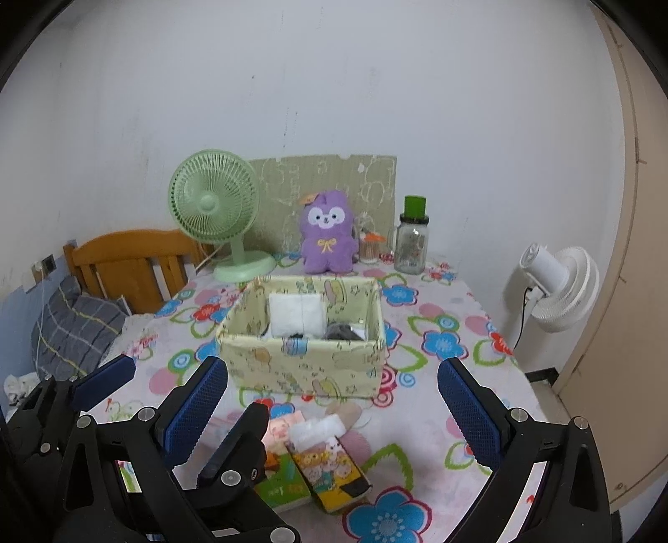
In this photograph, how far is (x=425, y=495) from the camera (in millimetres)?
185

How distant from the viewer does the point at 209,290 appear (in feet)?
1.915

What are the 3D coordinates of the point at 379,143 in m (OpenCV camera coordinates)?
(0.128, -0.382, 0.606)

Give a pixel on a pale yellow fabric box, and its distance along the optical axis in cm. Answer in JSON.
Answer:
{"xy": [300, 363], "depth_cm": 28.1}

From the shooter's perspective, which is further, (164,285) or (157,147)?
(164,285)

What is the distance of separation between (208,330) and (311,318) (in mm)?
211

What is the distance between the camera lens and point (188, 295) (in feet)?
1.840

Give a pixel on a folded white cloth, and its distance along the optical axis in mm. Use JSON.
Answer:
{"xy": [297, 312], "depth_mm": 391}

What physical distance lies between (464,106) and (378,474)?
2.742 feet

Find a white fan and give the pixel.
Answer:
(559, 288)

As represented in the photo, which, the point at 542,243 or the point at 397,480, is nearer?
the point at 397,480

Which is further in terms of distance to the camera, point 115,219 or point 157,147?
point 115,219

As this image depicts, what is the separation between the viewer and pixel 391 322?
1.482 ft

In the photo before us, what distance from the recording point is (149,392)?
299 mm

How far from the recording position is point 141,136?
0.582 meters

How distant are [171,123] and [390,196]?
0.727 metres

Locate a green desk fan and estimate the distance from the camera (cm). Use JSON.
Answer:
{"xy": [215, 209], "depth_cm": 48.2}

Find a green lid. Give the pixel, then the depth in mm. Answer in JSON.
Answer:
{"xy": [415, 206], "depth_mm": 552}

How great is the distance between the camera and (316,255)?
2.025 feet

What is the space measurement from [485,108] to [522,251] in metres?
0.487

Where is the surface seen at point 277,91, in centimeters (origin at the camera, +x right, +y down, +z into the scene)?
(-15.0, -53.0, 54.3)

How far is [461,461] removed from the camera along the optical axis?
0.212m

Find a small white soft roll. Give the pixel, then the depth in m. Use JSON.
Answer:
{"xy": [319, 428], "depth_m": 0.251}
